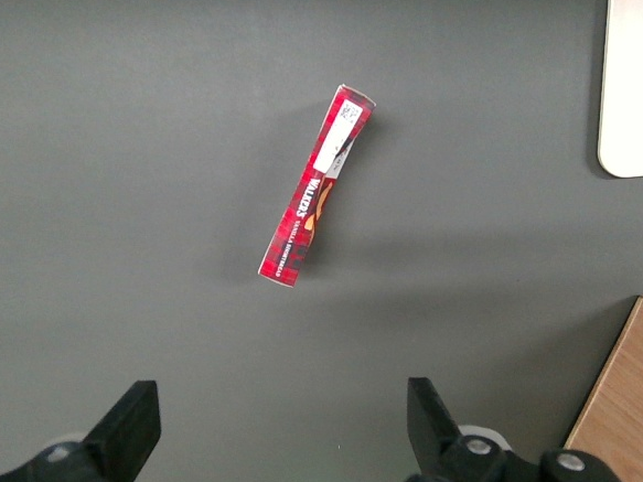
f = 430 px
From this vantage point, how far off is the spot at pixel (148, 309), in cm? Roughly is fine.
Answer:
57 cm
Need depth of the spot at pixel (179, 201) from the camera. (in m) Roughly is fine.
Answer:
0.54 m
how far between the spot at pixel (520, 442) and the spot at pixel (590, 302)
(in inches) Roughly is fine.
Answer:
9 in
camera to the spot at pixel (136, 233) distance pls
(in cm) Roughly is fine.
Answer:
55 cm
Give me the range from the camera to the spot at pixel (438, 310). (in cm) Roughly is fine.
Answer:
57 cm
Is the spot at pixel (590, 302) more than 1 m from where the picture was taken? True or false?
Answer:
false
